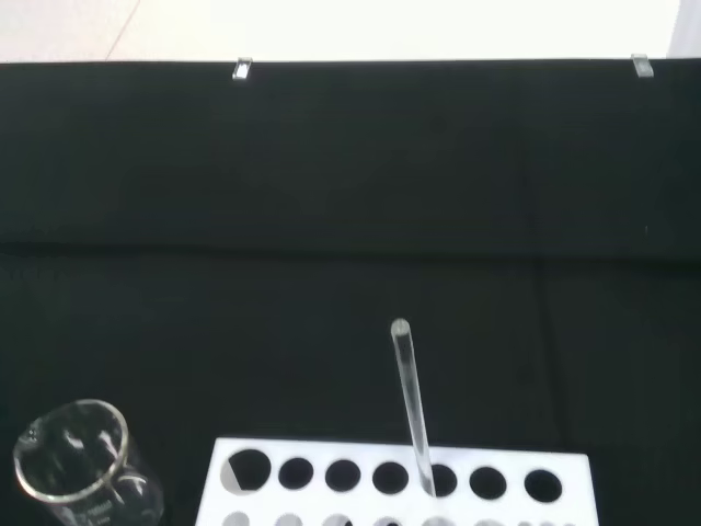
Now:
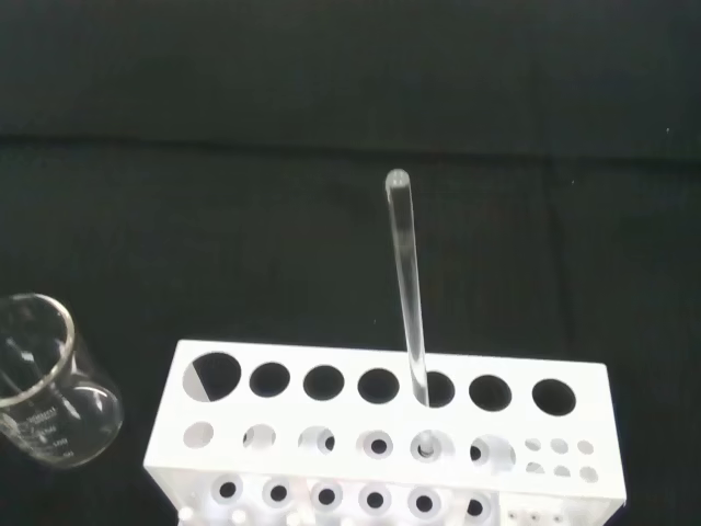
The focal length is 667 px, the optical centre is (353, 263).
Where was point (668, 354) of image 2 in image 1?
[650, 439]
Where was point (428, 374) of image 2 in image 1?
[433, 466]
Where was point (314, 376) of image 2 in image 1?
[334, 469]
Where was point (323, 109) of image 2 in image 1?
[336, 214]
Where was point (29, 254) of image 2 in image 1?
[77, 354]
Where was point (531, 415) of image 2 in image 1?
[524, 503]
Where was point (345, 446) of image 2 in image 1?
out of view
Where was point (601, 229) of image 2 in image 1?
[588, 323]
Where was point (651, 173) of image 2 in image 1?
[631, 270]
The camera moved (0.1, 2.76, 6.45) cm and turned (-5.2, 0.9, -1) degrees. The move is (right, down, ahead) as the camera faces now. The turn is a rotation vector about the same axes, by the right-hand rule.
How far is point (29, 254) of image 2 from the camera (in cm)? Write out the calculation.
Same point in image 1: (77, 354)
Lens distortion: small
With the camera's turn undone = (77, 354) rotated by (5.2, -0.9, 1) degrees = (66, 288)
Shift in x = 66 - 29 = 37 px
Pixels from centre = 66 - 353 = -287 px
Depth = (focal length * move right - pixels from centre * move ahead) / shift = (667 * 0.1 - (-287) * 6.45) / 37 = (66.7 - (-1851.15)) / 37 = 1917.85 / 37 = 51.8 cm
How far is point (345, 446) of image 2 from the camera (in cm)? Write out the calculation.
Same point in image 1: out of view, so can't triangulate
Depth: about 32.5 cm
